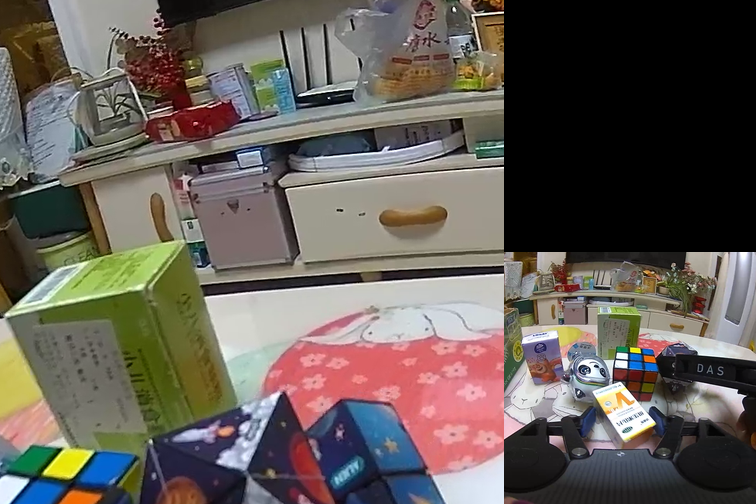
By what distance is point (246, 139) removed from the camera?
116.8 centimetres

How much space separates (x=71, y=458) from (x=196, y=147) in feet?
3.56

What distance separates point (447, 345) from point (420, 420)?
2.21 inches

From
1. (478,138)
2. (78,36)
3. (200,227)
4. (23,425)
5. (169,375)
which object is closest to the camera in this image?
(169,375)

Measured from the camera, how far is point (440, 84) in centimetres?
105.3

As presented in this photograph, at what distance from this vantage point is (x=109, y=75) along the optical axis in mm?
1362

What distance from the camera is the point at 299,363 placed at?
274mm

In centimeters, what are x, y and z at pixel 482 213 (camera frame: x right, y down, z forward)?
(43.5, -8.7, 103.0)

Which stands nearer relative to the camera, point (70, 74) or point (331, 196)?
point (331, 196)

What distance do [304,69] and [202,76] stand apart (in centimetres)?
24.3

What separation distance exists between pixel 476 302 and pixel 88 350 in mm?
197

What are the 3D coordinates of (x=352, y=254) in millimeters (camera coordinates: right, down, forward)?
(204, 3, 1158)

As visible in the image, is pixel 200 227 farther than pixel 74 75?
No

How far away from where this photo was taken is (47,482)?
0.15 metres

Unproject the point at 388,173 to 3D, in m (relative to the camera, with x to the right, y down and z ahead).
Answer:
(0.259, -0.156, 1.077)

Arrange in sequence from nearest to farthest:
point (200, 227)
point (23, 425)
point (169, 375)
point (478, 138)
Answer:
point (169, 375), point (23, 425), point (478, 138), point (200, 227)

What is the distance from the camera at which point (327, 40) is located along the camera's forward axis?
4.275ft

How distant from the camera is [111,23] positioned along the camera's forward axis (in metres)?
1.45

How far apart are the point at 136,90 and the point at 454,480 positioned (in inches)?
52.91

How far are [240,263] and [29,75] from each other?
0.97 metres

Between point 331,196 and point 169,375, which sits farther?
point 331,196

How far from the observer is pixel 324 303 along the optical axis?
1.081 ft

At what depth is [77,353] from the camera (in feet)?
0.69
